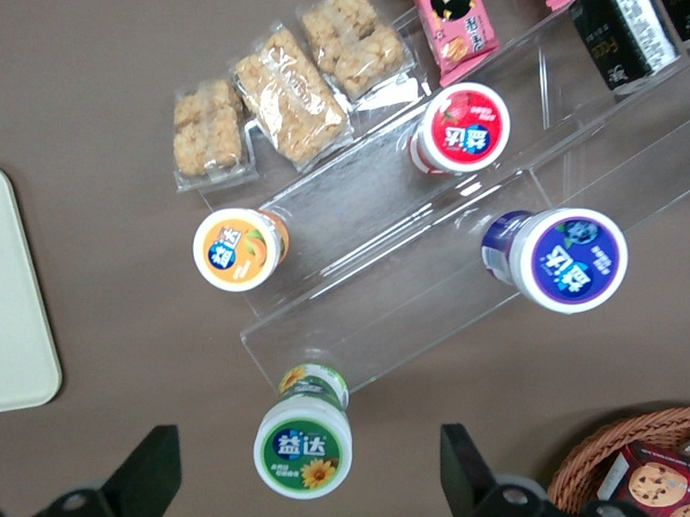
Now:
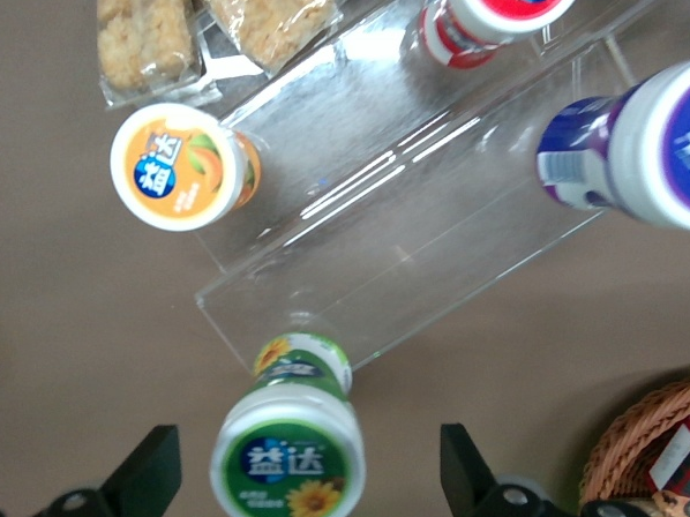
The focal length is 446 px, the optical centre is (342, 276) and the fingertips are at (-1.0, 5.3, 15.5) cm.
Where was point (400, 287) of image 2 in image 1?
[387, 333]
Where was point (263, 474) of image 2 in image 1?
[287, 453]
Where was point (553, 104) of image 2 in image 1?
[494, 211]
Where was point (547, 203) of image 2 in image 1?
[490, 278]
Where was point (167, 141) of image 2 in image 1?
[232, 233]
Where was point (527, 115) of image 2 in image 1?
[477, 218]
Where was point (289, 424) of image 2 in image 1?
[305, 421]
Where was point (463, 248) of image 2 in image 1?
[431, 307]
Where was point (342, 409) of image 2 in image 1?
[339, 415]
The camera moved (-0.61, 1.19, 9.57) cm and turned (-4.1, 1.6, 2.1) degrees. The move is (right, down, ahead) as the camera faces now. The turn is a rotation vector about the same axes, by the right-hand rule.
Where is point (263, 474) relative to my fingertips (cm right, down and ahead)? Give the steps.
In image 1: (287, 453)
Lens distortion: small
Without the rotation = (287, 453) rotated by (4.1, -1.6, -2.1) degrees = (282, 420)
Disparity in y = 420 − 474 = -54 px
Pixels from centre = 420 − 276 = 144 px
Depth = (focal length × move down − pixels from centre × move ahead) ÷ disparity = (446 × 1.19 − 144 × 9.57) ÷ (-54) = (530.74 − 1378.08) ÷ (-54) = -847.34 ÷ (-54) = 15.7 cm
Right of the camera = (x − centre x) × depth ÷ focal length = (263 − 342) × 15.7 ÷ 446 = -2.8 cm
Down from the camera = (y − centre y) × depth ÷ focal length = (474 − 276) × 15.7 ÷ 446 = 7.0 cm
Offset = (right, down, depth) − fingertips = (-2.8, 7.0, 15.7) − (-1.0, 5.3, 15.5) = (-1.8, 1.7, 0.2) cm
Between the fingers? maybe
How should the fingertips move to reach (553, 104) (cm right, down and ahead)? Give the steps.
In image 1: (494, 211)
Lens distortion: small
Without the rotation = (494, 211) rotated by (4.1, -1.6, -2.1) degrees = (479, 173)
Disparity in x = 479 − 553 = -74 px
Pixels from centre = 479 − 342 = 137 px
Depth = (focal length × move right − pixels from centre × move ahead) ÷ disparity = (446 × (-0.61) − 137 × 9.57) ÷ (-74) = (-272.06 − 1311.09) ÷ (-74) = -1583.15 ÷ (-74) = 21.4 cm
Right of the camera ≈ 10.2 cm
Down from the camera ≈ -8.4 cm
Offset = (right, down, depth) − fingertips = (10.2, -8.4, 21.4) − (-1.0, 5.3, 15.5) = (11.2, -13.7, 5.9) cm
Between the fingers? no
